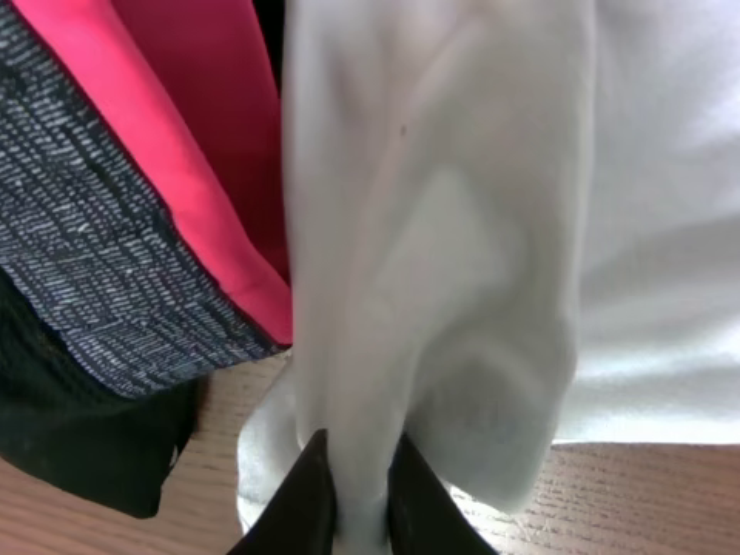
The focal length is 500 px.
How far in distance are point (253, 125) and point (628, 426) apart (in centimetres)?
13.2

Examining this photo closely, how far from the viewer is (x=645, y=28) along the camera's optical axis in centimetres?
12.0

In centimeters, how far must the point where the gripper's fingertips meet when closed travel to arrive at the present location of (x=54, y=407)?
6.4

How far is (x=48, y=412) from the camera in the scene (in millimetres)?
103

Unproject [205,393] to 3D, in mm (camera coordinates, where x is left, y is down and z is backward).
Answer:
(54, 39, -165)

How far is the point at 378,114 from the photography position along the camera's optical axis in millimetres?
124

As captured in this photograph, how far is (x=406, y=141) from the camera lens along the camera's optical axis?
126mm

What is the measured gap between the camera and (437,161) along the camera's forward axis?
0.130 m

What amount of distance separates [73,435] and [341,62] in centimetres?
11.8

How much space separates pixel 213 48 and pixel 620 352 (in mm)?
128

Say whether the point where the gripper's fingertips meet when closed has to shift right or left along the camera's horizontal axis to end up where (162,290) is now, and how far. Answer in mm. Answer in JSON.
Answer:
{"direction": "left", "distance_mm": 34}

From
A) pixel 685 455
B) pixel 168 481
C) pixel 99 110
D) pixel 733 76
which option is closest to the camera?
pixel 99 110

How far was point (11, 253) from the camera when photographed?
83 millimetres

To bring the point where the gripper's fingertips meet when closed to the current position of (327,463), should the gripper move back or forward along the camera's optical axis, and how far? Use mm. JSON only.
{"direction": "back", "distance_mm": 17}

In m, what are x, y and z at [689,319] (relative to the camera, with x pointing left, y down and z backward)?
(-0.087, 0.012, -0.136)

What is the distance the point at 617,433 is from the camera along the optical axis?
0.147 m

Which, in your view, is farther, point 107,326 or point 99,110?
point 107,326

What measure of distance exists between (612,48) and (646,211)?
0.042 metres

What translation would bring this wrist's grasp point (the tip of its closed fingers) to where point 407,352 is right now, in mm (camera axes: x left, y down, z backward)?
(-10, -19, -3)

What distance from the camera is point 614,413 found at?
0.146m

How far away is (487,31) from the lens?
0.124 meters

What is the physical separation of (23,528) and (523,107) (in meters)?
0.236

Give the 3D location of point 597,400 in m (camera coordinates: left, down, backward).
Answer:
(-0.066, 0.036, -0.146)

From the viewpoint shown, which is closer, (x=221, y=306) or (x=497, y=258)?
(x=221, y=306)

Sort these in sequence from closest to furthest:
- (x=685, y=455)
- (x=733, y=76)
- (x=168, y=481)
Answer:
(x=733, y=76) → (x=685, y=455) → (x=168, y=481)

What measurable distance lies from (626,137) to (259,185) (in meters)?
0.093

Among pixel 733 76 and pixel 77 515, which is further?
pixel 77 515
